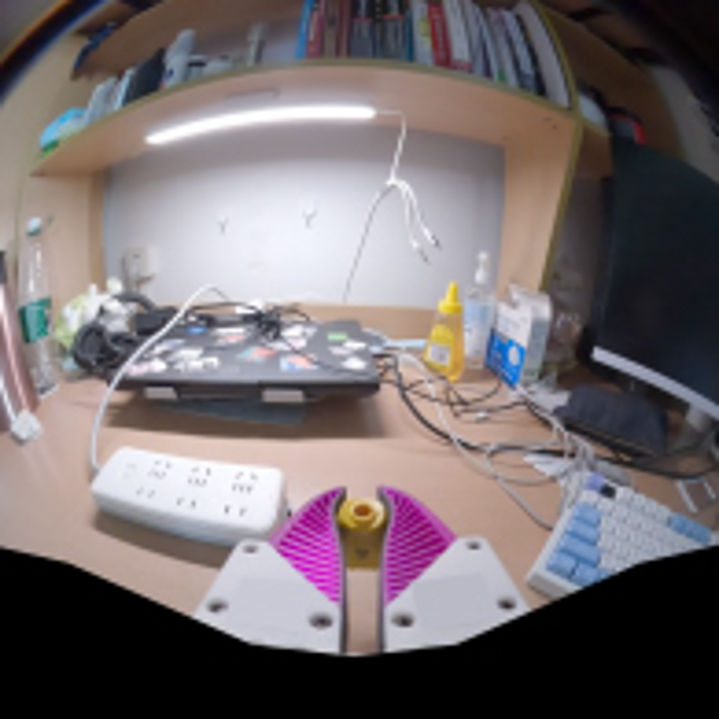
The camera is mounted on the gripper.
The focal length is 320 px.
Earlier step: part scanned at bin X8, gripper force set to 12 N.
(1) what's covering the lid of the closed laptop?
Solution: Lots of colourful stickers
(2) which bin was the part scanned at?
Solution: The part was scanned at bin X8.
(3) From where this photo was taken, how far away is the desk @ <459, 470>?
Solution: 305 mm
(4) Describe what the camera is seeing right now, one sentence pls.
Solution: A gripper with magenta ribbed fingers is around a small yellow object over a cluttered desk with a laptop, a power strip, a keyboard, bottles and a bookshelf above.
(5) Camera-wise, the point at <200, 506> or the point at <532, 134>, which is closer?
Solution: the point at <200, 506>
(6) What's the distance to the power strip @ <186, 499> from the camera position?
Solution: 206 mm
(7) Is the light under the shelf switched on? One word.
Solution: Yes
